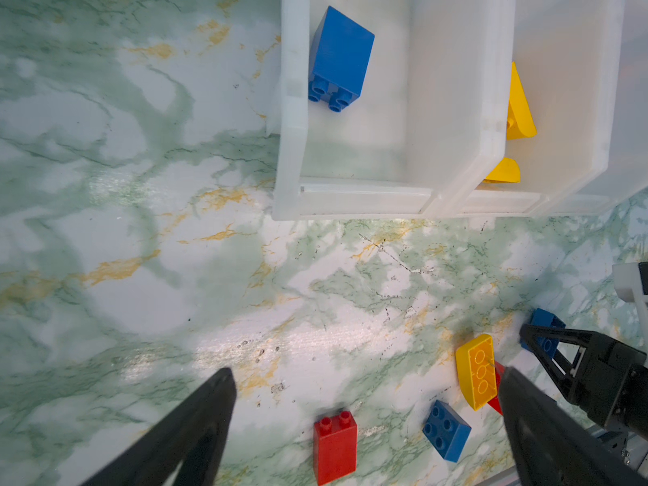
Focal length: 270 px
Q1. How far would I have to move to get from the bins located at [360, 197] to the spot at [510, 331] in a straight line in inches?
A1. Estimated: 10.2 inches.

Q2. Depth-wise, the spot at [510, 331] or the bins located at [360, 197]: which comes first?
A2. The bins located at [360, 197].

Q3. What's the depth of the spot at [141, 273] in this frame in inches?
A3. Approximately 7.1 inches.

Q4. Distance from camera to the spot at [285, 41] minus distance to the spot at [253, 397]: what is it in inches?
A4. Just about -4.1 inches.

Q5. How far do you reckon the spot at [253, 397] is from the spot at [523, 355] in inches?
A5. Somewhere around 11.9 inches.

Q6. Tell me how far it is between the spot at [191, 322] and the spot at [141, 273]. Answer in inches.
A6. My estimate is 1.6 inches.

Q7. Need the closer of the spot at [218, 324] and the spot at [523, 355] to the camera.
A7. The spot at [218, 324], by the look of it.

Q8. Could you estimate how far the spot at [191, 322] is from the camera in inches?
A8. 7.6 inches or so.

